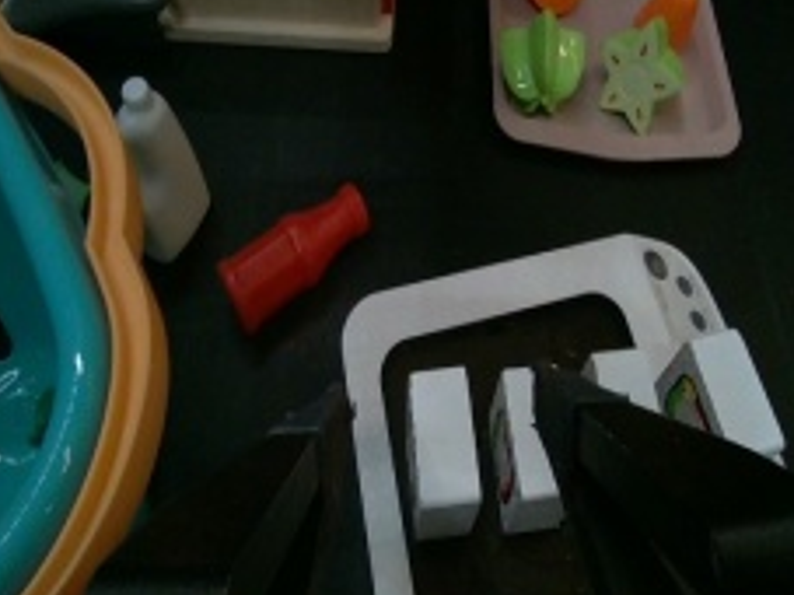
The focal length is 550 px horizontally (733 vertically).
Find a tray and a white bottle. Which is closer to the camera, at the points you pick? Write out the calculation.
Tray: pixel (701, 124), depth: about 33.2 cm
White bottle: pixel (169, 180), depth: about 25.6 cm
Comparison: 25.6 < 33.2
Closer: white bottle
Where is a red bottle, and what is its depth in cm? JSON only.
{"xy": [292, 257], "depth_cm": 25.6}
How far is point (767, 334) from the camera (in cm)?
28.0
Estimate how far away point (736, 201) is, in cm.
31.1
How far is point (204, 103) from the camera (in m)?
0.325
